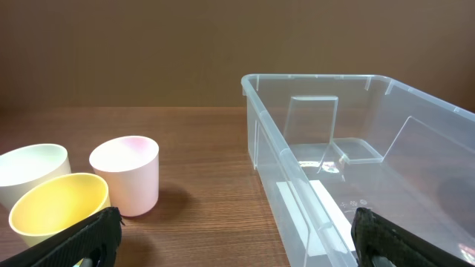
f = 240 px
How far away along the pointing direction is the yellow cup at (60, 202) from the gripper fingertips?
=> approx. 118 mm
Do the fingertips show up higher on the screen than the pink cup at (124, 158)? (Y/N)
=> N
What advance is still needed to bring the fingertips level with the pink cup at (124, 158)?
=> approx. 202 mm
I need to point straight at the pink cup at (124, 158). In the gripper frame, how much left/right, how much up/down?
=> left by 151 mm and down by 97 mm
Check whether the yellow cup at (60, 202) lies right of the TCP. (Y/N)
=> N
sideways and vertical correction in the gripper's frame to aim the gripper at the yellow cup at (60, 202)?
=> left by 183 mm and down by 100 mm
